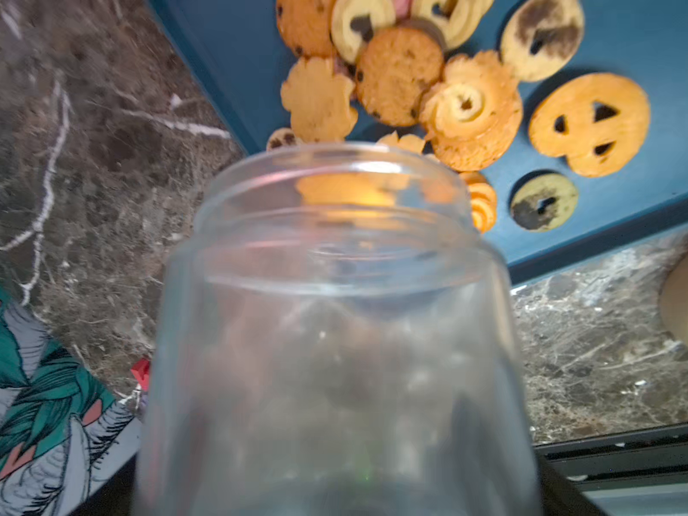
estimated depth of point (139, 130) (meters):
0.199
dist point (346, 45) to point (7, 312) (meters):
0.521
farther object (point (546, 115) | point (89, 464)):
point (89, 464)
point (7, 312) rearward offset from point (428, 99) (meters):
0.227
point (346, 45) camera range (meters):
0.136
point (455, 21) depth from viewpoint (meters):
0.128
